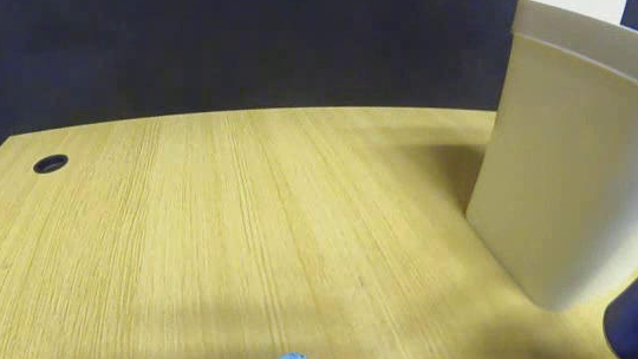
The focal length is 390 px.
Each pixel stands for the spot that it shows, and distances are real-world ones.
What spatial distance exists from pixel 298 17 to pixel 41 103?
1.451 feet

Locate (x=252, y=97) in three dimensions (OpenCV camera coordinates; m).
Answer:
(-0.106, -0.155, 0.602)

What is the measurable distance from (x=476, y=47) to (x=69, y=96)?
72.9 centimetres

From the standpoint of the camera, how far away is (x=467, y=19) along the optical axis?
0.607 m

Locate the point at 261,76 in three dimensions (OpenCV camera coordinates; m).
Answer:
(-0.088, -0.190, 0.583)

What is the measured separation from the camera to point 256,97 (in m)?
0.604

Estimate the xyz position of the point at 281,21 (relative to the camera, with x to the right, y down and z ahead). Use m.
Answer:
(-0.051, -0.279, 0.539)

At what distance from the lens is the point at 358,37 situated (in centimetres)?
59.1

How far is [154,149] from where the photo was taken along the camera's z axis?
49.2 cm

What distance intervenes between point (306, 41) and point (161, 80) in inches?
9.43

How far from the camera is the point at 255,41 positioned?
21.51 inches

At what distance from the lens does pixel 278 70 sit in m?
0.587

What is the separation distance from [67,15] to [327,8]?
1.316 ft

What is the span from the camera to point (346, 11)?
0.559 meters

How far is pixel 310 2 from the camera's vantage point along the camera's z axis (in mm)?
534

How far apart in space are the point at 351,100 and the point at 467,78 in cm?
24.8

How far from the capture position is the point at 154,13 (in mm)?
474
